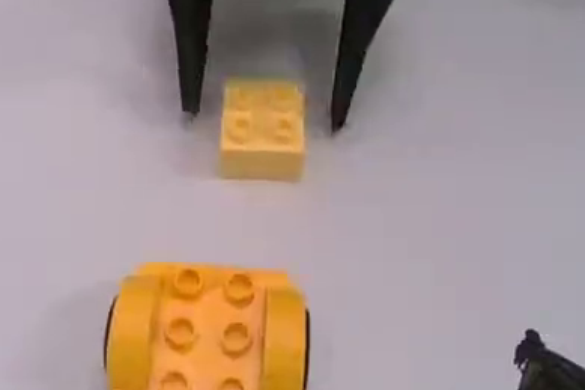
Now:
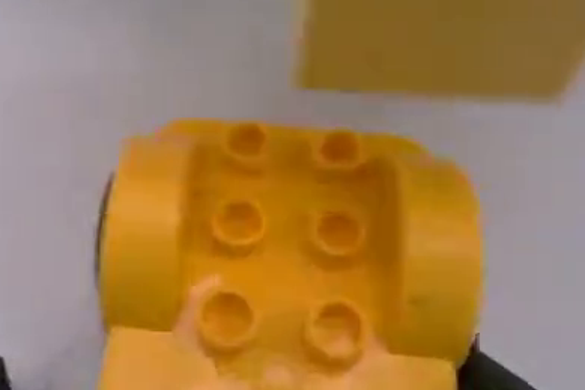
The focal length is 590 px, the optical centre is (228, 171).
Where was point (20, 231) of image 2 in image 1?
[55, 330]
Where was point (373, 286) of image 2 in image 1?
[251, 373]
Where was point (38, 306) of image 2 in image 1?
[69, 379]
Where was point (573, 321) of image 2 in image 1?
[386, 379]
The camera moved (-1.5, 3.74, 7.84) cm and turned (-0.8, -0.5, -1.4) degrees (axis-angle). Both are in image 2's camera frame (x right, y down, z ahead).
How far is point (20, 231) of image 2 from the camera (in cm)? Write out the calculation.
Match in image 1: (55, 330)
Lens distortion: small
Corrected for the turn = (55, 330) rotated by (0.8, 0.5, 1.4) degrees = (57, 317)
Disparity in y = 317 − 231 = 86 px
Pixels from centre = 317 − 171 = 146 px
Depth = (focal length × move down − pixels from centre × move ahead) / disparity = (590 × 3.74 − 146 × 7.84) / 86 = (2206.6 − 1144.64) / 86 = 1061.96 / 86 = 12.3 cm
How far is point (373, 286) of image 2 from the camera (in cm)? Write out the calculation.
Match in image 1: (251, 373)
Lens distortion: small
Corrected for the turn = (251, 373) rotated by (0.8, 0.5, 1.4) degrees = (251, 364)
Disparity in x = 251 − 373 = -122 px
Pixels from centre = 251 − 228 = 23 px
Depth = (focal length × move right − pixels from centre × move ahead) / disparity = (590 × (-1.5) − 23 × 7.84) / (-122) = (-885 − 180.32) / (-122) = -1065.32 / (-122) = 8.7 cm
